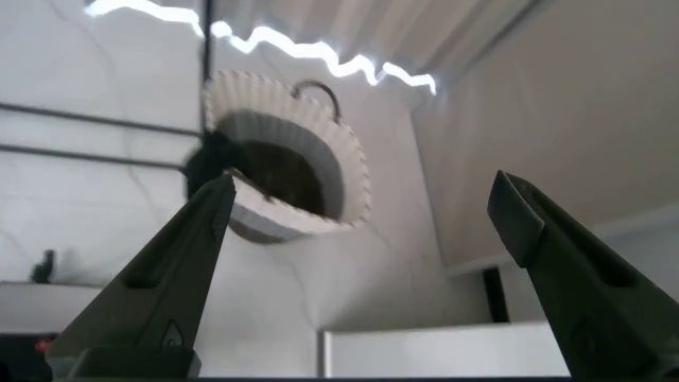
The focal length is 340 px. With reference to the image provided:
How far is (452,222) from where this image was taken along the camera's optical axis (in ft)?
4.753

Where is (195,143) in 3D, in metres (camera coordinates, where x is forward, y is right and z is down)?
(1.240, -0.513, -0.170)

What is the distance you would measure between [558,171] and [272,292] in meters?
1.018

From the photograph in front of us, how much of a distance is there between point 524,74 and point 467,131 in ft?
0.979

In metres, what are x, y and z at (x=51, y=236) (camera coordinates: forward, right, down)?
(0.988, -0.836, 0.134)

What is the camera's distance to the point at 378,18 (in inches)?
54.86

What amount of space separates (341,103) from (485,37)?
2.250 ft

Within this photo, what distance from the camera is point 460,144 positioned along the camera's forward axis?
146.0 centimetres

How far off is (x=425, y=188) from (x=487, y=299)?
54.7 cm

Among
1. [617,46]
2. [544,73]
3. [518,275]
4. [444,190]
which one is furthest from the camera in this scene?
[444,190]

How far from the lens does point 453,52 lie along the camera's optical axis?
5.186 feet

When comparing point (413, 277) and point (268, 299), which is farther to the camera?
point (413, 277)

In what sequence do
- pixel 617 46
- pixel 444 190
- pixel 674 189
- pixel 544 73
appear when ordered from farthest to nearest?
pixel 444 190 → pixel 544 73 → pixel 617 46 → pixel 674 189

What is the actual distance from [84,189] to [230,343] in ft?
2.185

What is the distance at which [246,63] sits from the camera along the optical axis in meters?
1.443

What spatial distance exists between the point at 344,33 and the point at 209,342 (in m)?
1.288

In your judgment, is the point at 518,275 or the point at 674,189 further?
the point at 518,275

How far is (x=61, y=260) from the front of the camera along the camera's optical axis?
0.976m

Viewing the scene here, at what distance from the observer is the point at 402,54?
1.593 meters

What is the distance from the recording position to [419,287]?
1.369 m

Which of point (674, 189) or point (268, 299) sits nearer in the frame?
point (674, 189)

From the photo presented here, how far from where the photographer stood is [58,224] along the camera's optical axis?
39.64 inches

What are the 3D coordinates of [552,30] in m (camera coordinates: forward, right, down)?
(1.158, 0.736, -0.549)
